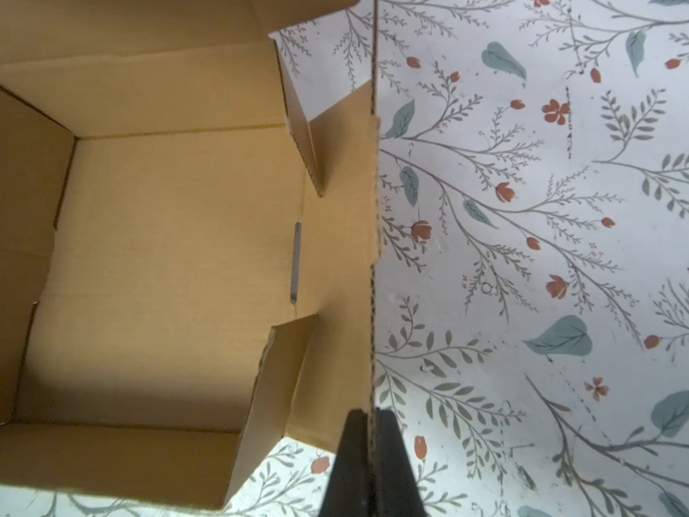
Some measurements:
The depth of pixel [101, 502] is 179 mm.
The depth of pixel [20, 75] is 161 mm.
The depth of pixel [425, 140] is 197 mm.
